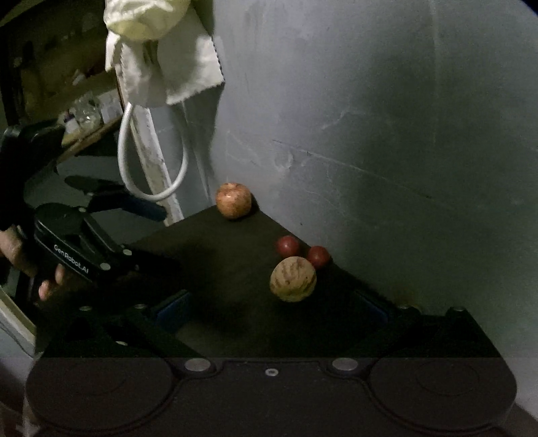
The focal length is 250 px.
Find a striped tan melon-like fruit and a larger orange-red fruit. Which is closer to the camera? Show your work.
Striped tan melon-like fruit: pixel (293, 279), depth ≈ 26.4 cm
Larger orange-red fruit: pixel (234, 200), depth ≈ 42.0 cm
Compare the depths: 26.4 < 42.0
Answer: striped tan melon-like fruit
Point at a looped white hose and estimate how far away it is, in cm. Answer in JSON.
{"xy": [151, 141], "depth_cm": 60.4}
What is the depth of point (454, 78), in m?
0.113
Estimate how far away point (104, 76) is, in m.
1.279
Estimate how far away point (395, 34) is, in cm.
12.8
